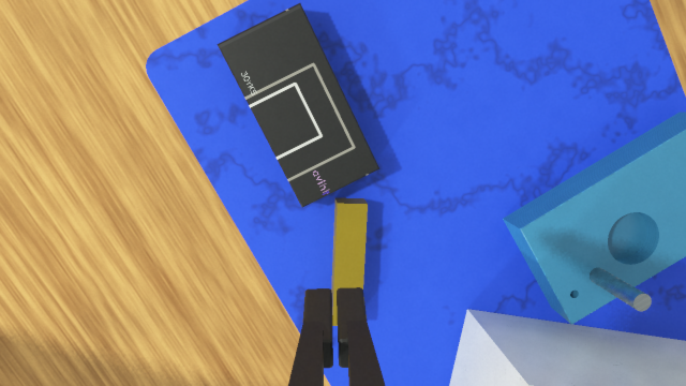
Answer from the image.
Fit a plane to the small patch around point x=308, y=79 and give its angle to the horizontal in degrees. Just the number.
0

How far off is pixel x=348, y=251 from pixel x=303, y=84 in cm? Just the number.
9

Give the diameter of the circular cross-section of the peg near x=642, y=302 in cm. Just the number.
1

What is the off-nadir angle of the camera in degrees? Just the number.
12

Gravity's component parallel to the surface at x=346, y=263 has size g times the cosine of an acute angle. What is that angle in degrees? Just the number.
90

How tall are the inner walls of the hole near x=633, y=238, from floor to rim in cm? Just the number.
1

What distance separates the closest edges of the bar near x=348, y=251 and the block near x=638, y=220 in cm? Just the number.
8

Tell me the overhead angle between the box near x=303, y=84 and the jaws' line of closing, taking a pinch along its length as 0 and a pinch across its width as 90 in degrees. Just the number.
65

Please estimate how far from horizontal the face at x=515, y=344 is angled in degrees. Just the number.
90

